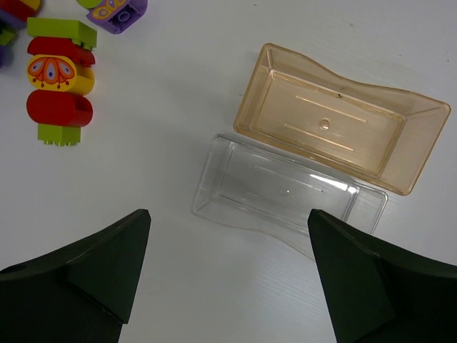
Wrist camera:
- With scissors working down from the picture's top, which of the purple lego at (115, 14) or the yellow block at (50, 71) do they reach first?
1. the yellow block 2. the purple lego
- 2
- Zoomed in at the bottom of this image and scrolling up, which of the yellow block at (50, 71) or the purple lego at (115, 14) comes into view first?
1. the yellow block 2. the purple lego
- 1
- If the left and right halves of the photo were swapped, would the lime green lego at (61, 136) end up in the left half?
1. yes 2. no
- 2
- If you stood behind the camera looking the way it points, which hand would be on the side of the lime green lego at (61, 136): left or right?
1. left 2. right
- 1
